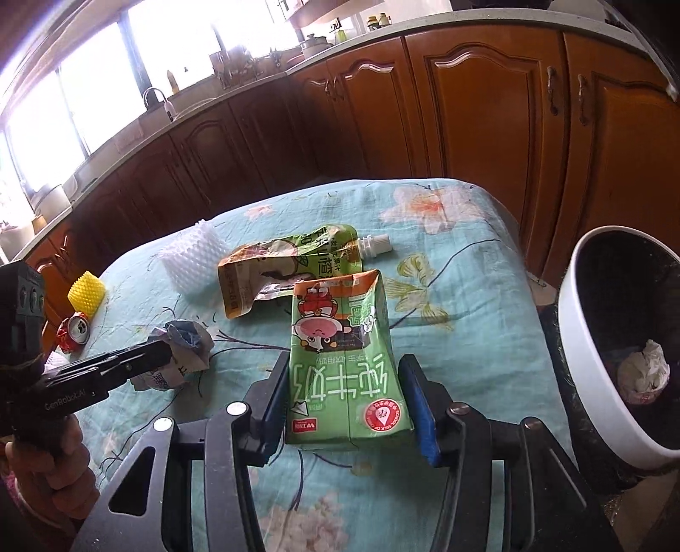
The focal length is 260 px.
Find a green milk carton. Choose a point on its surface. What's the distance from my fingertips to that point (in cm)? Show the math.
Where the fingertips would meet: pixel (347, 362), depth ≈ 12.9 cm
Green milk carton: pixel (340, 356), depth ≈ 10.5 cm
Ahead = object depth − fingertip depth = 10.5 − 12.9 = -2.4 cm
Right of the fingertips ≈ -0.3 cm
Down from the fingertips ≈ -0.9 cm
Straight-line distance = √(ahead² + right² + down²) = √((-2.4)² + (-0.3)² + (-0.9)²) = 2.6 cm
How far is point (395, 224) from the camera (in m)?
0.234
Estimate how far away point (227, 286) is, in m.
0.210
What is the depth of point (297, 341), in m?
0.113
